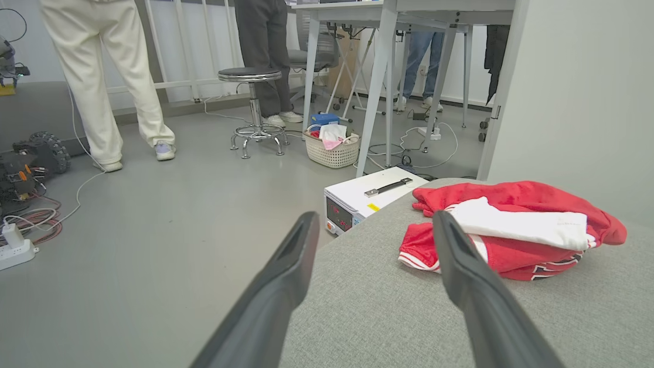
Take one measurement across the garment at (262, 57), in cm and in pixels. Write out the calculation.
True span ≈ 32.3 cm
Endpoints: (243, 58), (288, 56)
Span in the image = √((288 - 243)² + (58 - 56)²) = 45 px
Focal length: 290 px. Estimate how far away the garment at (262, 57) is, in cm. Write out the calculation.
Distance from the camera = focal length × true span / span in the image = 290 × 32.3 / 45 = 208.2 cm
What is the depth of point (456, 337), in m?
0.256
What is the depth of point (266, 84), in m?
2.091
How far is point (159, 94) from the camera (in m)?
2.353
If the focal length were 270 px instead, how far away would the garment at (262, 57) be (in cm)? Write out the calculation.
Distance from the camera = focal length × true span / span in the image = 270 × 32.3 / 45 = 193.8 cm
